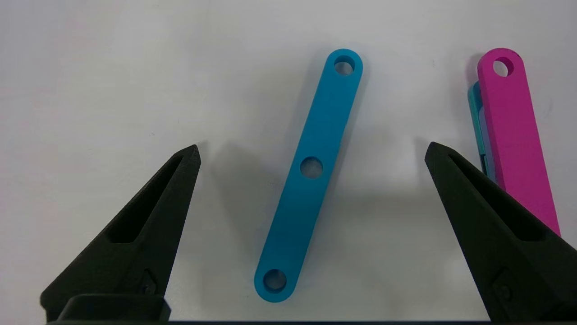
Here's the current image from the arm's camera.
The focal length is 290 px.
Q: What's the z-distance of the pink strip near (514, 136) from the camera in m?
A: around 0.129 m
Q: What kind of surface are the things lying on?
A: They are lying on a plain, pale grey or whitish surface.
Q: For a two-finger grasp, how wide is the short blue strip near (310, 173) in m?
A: around 0.018 m
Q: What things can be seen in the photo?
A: A blue strip with holes, a pink strip lying over another bluish piece, and two black gripper fingers.
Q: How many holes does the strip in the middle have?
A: Three holes
